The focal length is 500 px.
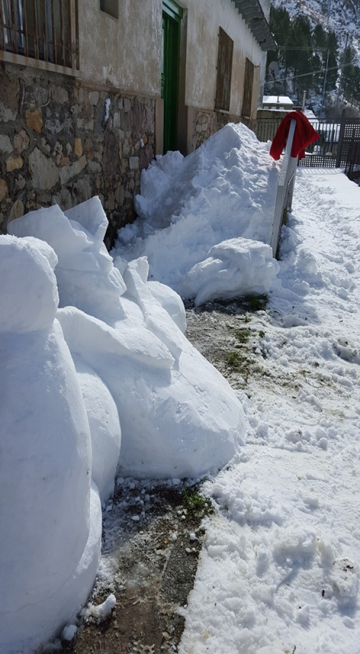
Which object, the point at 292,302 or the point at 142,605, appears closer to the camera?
the point at 142,605

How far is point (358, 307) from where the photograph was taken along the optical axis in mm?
4809

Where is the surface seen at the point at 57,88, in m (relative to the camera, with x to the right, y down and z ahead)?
(-0.92, -1.78, 3.73)

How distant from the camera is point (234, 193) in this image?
5793mm

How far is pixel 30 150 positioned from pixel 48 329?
93.0 inches

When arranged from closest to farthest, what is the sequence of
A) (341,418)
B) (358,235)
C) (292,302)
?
(341,418)
(292,302)
(358,235)

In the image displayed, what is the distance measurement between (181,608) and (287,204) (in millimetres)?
6283

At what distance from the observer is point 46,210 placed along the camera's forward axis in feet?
7.50

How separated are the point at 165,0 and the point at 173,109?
1.35 m

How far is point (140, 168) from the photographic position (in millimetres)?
5703

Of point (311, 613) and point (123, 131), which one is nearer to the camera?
point (311, 613)

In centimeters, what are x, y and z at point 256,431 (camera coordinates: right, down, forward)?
(42, 57, 272)

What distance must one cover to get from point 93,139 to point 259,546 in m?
3.72

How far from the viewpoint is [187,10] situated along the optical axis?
6641 mm

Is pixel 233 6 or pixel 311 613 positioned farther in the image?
pixel 233 6

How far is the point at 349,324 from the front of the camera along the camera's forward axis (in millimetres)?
4391

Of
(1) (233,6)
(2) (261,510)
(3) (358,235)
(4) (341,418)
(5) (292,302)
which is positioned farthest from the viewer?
(1) (233,6)

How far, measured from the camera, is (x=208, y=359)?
3.61 metres

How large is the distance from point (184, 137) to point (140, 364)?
18.5 feet

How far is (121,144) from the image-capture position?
5070 mm

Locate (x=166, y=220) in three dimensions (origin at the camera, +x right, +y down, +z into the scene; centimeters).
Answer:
(-14, -113, 530)

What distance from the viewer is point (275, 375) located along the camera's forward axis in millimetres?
3428

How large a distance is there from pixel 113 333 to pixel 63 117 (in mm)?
2475
